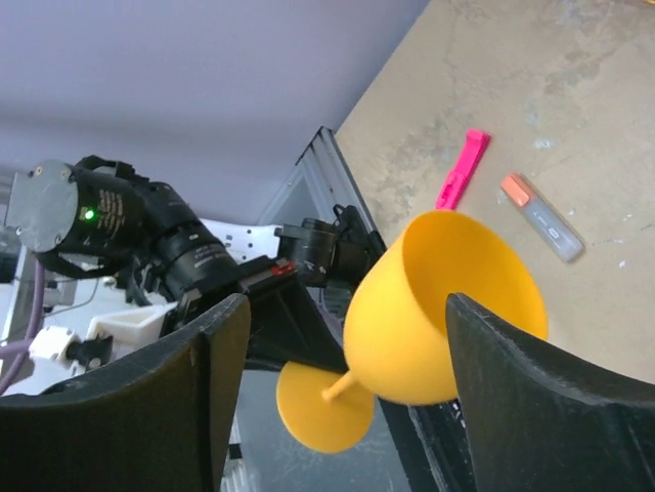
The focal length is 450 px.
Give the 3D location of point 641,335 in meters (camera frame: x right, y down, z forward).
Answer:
(0.274, 0.078, 0.369)

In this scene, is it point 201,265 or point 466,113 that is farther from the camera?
point 466,113

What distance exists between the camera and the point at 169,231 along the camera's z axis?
0.33 metres

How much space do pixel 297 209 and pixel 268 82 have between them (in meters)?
0.24

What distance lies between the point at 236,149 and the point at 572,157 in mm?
561

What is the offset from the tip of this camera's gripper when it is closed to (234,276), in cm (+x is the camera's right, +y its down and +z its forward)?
(-7.0, 0.3, 15.8)

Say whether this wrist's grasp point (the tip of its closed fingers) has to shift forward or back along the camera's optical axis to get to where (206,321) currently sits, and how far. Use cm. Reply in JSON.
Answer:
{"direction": "back", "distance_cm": 3.4}

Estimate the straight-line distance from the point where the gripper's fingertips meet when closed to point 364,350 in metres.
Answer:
0.07

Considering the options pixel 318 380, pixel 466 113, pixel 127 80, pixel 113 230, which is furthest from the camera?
pixel 127 80

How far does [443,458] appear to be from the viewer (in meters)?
0.50

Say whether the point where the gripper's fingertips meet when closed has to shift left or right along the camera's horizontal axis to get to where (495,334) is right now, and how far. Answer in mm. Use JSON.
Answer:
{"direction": "right", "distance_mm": 31}

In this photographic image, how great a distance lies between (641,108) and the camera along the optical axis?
0.40m

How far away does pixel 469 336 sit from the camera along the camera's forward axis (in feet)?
0.38

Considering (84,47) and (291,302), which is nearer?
(291,302)

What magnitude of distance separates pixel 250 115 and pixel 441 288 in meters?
0.62

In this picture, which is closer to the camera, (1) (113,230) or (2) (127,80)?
(1) (113,230)

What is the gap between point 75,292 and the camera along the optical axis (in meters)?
1.17

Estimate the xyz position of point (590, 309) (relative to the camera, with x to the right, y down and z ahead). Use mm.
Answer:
(250, 60, 407)

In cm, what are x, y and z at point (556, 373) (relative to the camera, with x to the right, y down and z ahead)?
(4.1, 2.3, 7.6)

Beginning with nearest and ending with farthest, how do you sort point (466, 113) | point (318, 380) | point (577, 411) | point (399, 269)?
point (577, 411), point (399, 269), point (318, 380), point (466, 113)

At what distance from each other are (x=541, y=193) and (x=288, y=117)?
0.47 metres

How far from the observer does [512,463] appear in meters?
0.08

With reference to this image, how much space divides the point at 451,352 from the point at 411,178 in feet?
1.69

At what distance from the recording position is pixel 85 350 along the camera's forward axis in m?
0.25

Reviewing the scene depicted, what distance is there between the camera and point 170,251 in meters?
0.32

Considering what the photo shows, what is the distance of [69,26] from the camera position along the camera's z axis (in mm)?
590

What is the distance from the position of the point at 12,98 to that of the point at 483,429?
765 millimetres
